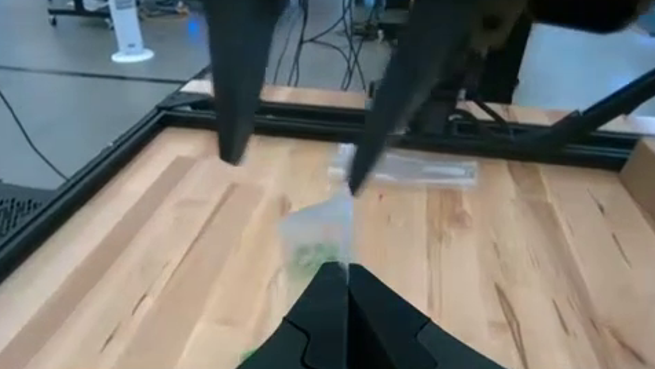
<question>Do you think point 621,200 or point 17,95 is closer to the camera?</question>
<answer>point 621,200</answer>
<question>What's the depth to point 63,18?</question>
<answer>about 4.28 meters</answer>
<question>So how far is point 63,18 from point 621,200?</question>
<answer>about 5.04 meters</answer>
